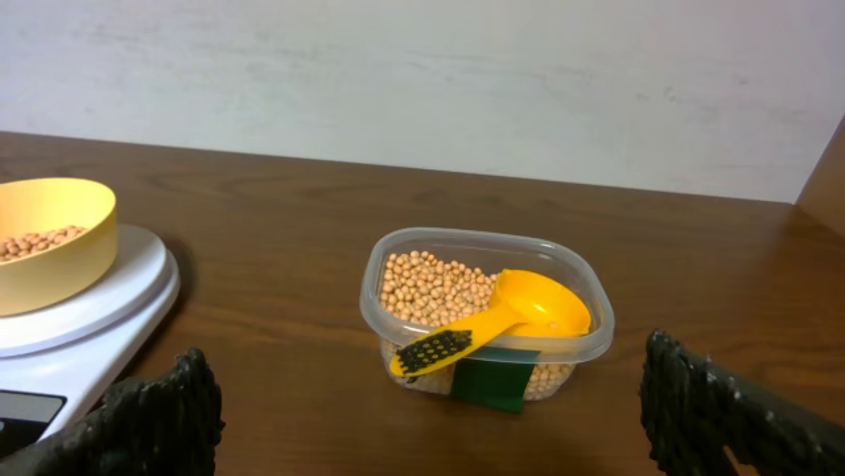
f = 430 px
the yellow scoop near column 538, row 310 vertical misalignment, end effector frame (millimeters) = 98 down
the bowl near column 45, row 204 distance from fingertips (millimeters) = 367
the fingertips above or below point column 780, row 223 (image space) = below
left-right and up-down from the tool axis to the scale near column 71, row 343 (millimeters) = 223 left, then 104 down
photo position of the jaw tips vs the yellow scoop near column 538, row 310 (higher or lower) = lower
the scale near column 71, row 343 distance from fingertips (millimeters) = 286
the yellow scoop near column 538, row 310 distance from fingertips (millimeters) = 218
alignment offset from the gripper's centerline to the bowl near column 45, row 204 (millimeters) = 284 left, then 41 down
